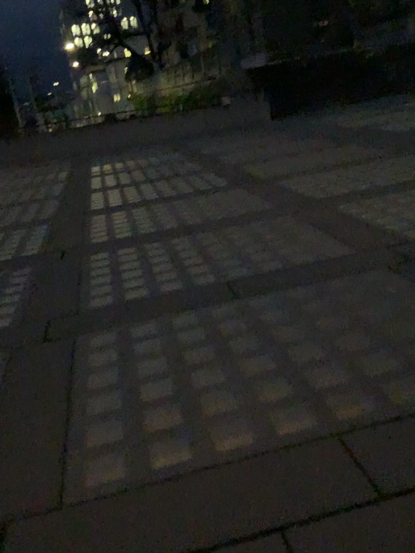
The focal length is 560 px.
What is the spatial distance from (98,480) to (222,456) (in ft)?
1.65

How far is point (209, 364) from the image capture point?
3068mm

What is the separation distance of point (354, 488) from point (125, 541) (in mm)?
815

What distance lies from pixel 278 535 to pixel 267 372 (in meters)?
1.13

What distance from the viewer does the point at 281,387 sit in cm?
272

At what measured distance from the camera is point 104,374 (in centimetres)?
314

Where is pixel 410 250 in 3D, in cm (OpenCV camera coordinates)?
(158, -20, 433)

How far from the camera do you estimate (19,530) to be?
2.04 meters

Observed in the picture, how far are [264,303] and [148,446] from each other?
1596 millimetres

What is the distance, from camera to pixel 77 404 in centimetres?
288

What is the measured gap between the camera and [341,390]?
2.61 metres

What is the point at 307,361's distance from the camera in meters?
2.93

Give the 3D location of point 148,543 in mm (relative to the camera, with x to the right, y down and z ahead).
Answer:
(-195, 893, 1881)

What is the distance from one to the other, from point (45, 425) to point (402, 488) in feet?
5.43

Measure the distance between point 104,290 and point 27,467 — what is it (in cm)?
222

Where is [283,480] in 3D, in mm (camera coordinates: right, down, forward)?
(282, 758, 2079)

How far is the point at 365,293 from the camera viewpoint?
369 centimetres

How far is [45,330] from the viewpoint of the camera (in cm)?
392
